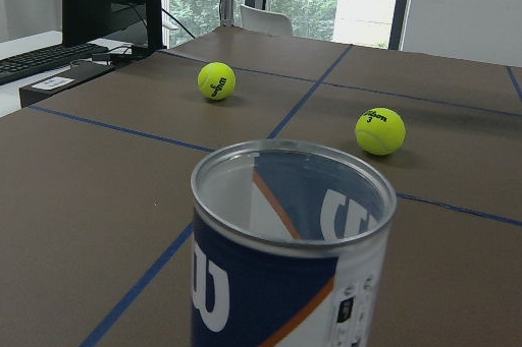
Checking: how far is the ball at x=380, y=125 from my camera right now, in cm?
65.3

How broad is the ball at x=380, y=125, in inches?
2.7

